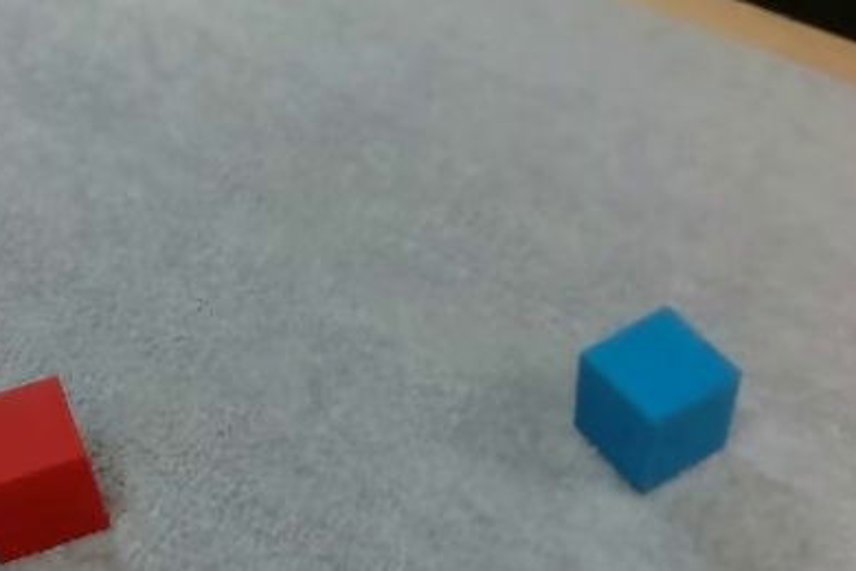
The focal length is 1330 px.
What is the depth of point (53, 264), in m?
0.549
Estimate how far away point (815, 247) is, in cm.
55.3
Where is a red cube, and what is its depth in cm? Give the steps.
Location: (29, 466)
Endpoints: (0, 393), (51, 547)
Size in pixels = sqrt((51 - 0)^2 + (547 - 393)^2) = 162 px
Real size: about 5.5 cm
Distance from the camera = focal length * real size / size in pixels = 1330 * 5.5 / 162 = 45.2 cm
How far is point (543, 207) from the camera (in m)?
0.571
